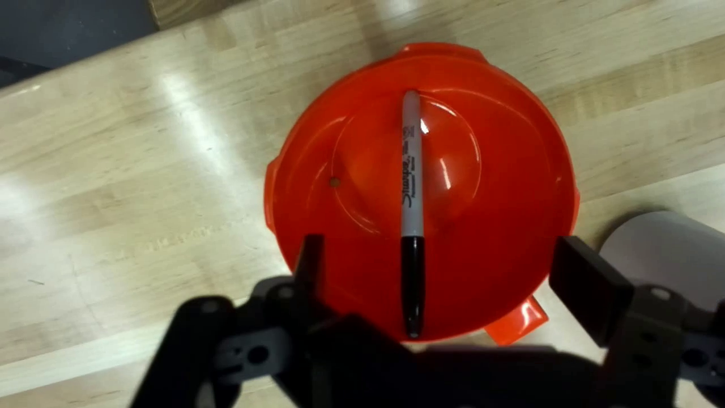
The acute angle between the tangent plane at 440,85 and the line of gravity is 18 deg.
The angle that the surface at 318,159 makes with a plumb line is 17 deg.
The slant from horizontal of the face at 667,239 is 89 deg.
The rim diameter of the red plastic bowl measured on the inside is 13 centimetres.
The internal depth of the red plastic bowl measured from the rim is 8 centimetres.
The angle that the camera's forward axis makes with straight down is 18 deg.
